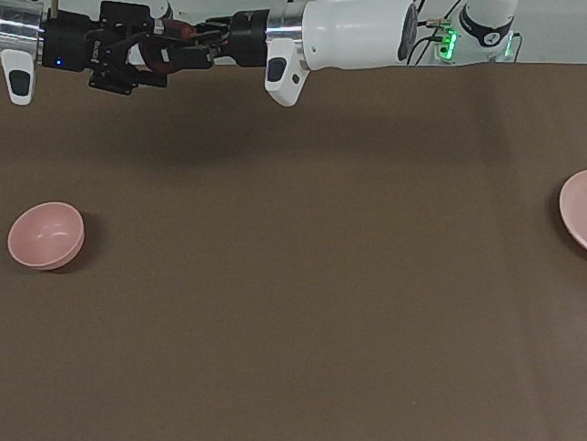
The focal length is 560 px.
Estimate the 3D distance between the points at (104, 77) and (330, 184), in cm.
46.4
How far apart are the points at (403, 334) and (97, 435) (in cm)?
47.6
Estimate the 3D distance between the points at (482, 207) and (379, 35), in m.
0.50
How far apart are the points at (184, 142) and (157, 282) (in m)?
0.30
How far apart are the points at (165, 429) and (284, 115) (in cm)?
62.2
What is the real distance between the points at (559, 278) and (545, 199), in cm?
15.7
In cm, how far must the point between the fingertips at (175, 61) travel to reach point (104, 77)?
10.1
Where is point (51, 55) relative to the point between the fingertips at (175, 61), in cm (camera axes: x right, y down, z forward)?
-13.0, 0.9, -9.0
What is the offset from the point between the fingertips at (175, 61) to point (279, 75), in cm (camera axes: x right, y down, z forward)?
14.9, 3.3, -8.7
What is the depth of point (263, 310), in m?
0.91
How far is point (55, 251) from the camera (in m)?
0.96
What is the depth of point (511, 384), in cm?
84.6
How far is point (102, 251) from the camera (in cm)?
96.7
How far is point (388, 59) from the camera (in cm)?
67.5
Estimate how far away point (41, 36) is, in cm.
67.5
